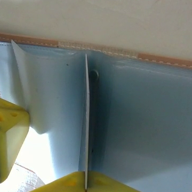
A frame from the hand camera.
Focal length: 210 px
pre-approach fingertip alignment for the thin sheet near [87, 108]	Right 1 millimeter, up 26 millimeters
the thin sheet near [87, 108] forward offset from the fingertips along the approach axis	22 millimeters
